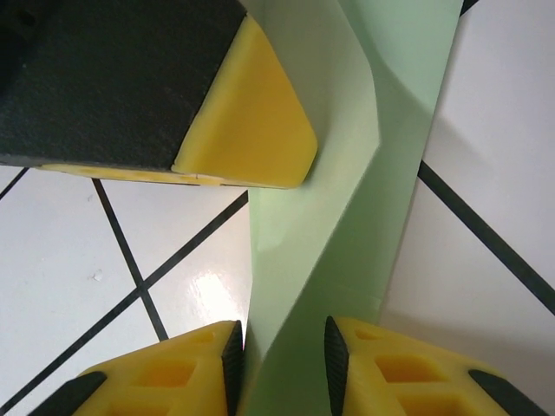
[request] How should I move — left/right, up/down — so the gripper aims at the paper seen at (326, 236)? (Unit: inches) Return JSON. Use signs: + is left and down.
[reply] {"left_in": -0.5, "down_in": -0.8}
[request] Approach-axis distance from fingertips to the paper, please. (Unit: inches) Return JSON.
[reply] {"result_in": 0.7}
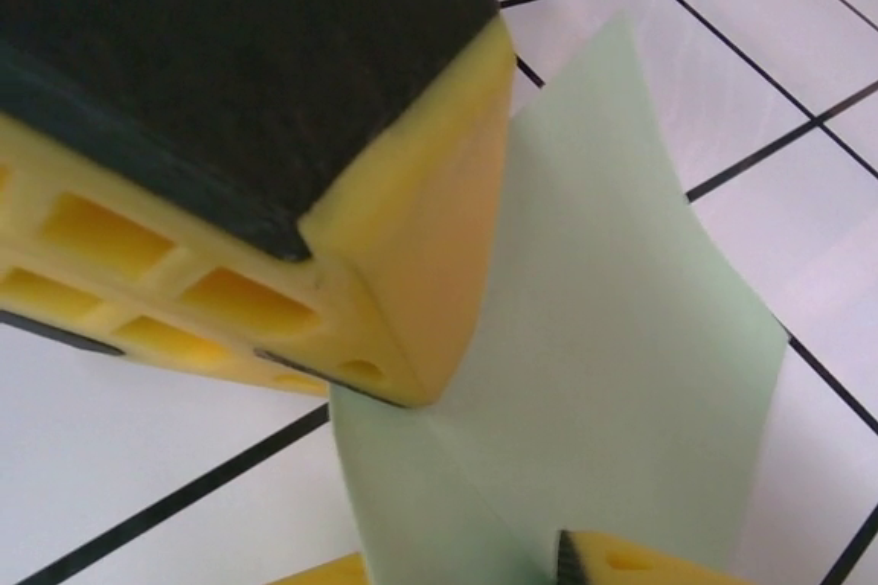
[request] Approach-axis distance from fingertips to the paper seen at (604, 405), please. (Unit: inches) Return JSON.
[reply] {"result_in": 2.1}
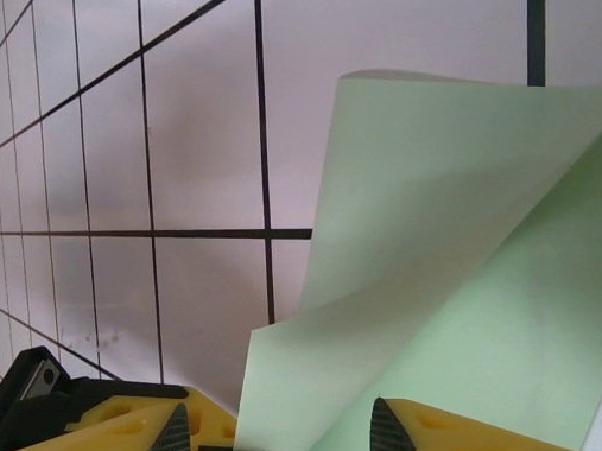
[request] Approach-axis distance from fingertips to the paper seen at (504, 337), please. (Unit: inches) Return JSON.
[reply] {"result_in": 1.2}
